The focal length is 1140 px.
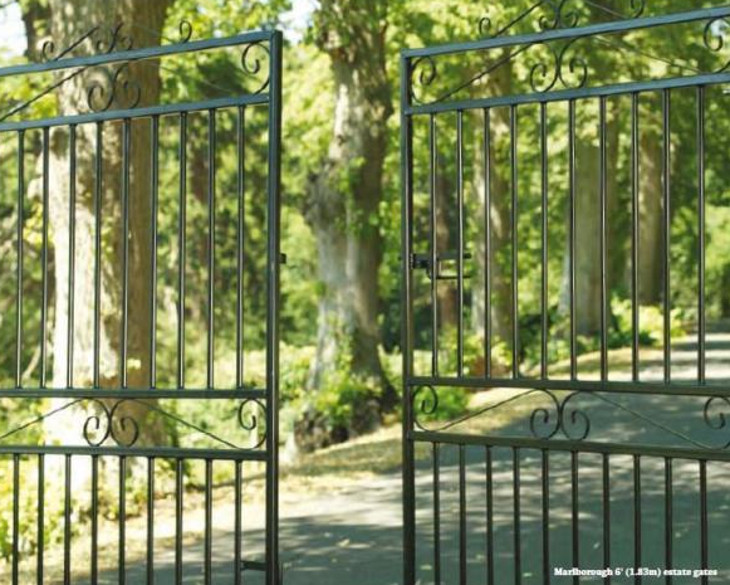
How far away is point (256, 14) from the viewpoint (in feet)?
53.2

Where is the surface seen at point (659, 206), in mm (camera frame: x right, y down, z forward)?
(6822, -1983, 26389)

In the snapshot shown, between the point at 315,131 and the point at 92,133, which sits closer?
the point at 92,133

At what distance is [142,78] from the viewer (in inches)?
373

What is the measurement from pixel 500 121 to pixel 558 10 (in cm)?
1571

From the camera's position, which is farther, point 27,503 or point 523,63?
point 523,63

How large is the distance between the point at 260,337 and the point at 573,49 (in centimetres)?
1356

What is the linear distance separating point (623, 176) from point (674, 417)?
52.6 feet

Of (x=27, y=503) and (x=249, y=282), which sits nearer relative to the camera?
(x=27, y=503)

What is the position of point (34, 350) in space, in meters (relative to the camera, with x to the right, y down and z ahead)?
(-6.35, 1.11, 21.84)

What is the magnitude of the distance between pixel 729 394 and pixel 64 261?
6.39 metres

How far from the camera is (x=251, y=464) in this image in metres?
15.0

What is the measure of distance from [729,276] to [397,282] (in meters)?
19.3

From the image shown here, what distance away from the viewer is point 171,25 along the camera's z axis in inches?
687

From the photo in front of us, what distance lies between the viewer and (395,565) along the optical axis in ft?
24.9

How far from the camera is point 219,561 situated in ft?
25.8

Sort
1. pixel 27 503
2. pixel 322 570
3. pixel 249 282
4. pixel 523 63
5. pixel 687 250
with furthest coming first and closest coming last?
pixel 687 250, pixel 249 282, pixel 523 63, pixel 27 503, pixel 322 570

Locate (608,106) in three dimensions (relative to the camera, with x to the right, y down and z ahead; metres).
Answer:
(4.19, -3.20, 19.56)

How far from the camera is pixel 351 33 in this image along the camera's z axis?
15.0 meters

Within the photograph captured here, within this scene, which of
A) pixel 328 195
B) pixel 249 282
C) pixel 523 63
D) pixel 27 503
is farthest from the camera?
pixel 249 282

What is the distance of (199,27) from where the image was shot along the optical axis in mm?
11484

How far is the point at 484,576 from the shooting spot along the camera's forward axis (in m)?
7.24

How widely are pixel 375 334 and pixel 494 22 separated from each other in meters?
4.67
